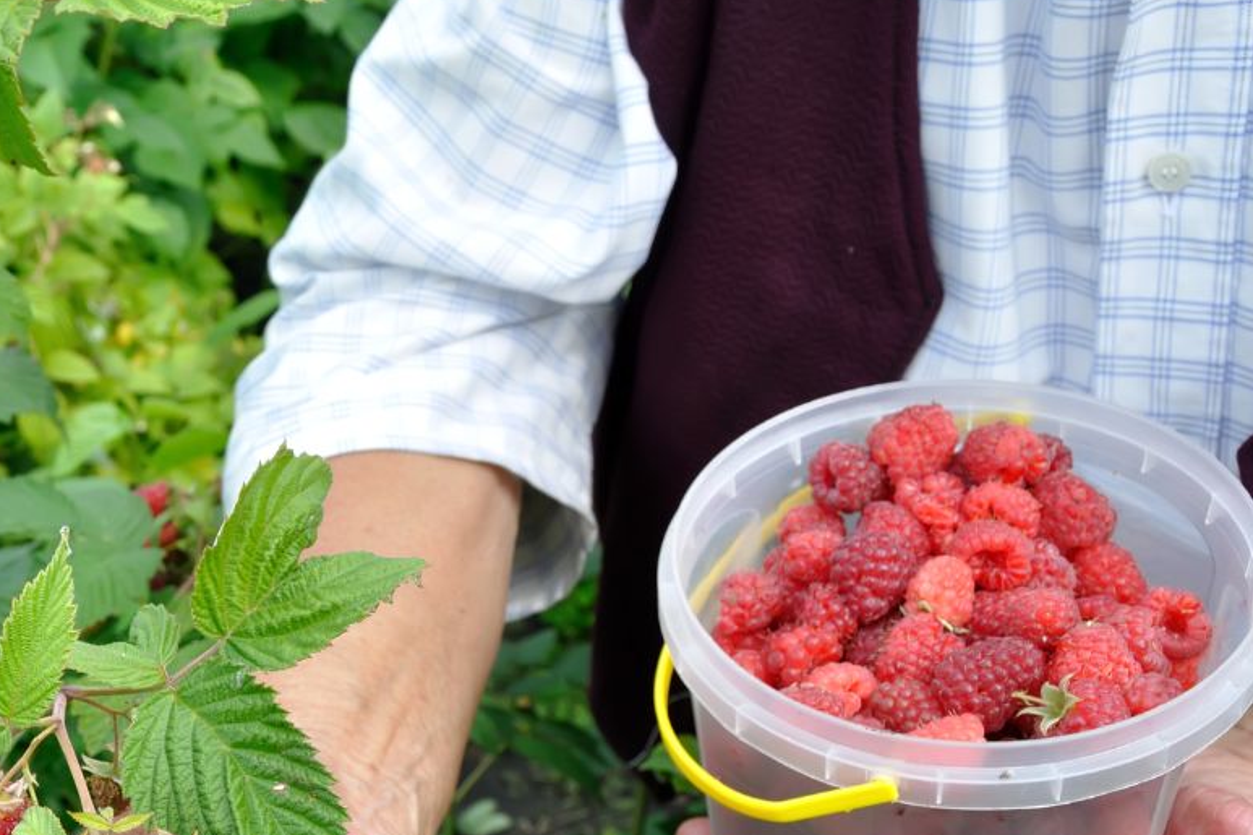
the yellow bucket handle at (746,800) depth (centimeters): 61.3
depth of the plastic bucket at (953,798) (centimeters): 60.1
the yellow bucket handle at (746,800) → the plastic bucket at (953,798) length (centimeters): 4.5
